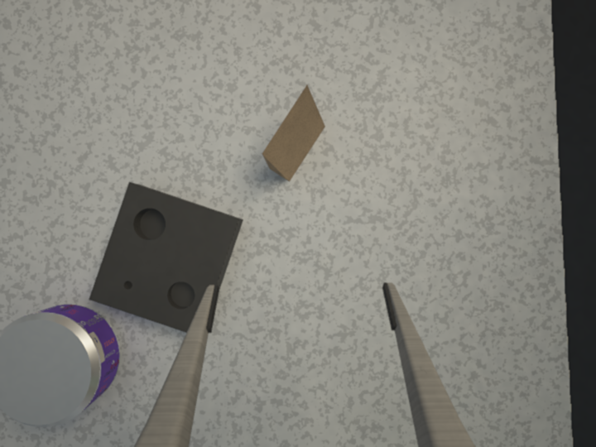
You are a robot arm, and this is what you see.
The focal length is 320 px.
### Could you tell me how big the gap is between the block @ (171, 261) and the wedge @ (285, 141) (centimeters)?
5

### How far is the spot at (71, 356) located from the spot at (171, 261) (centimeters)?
10

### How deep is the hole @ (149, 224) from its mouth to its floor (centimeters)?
1

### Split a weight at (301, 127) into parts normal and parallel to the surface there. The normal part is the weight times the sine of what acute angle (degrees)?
20

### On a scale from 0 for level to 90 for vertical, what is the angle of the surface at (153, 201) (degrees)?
0

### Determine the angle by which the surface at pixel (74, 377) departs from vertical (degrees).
90

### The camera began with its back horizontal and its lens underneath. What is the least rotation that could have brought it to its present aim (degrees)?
1

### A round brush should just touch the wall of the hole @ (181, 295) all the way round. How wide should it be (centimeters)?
2

